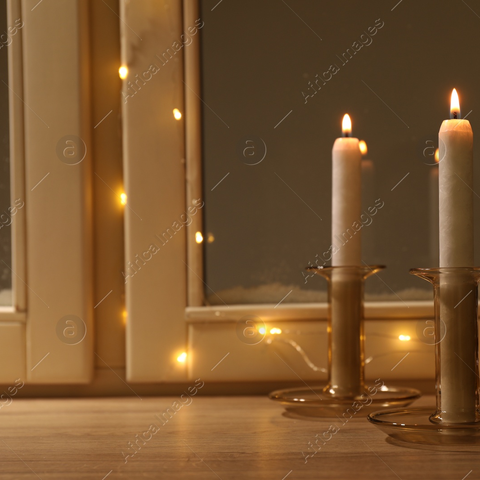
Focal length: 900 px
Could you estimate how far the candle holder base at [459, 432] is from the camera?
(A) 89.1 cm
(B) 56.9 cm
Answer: B
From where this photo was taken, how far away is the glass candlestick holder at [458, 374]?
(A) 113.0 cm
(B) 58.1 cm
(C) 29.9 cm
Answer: B
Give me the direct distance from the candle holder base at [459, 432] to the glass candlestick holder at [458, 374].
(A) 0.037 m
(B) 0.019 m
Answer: A
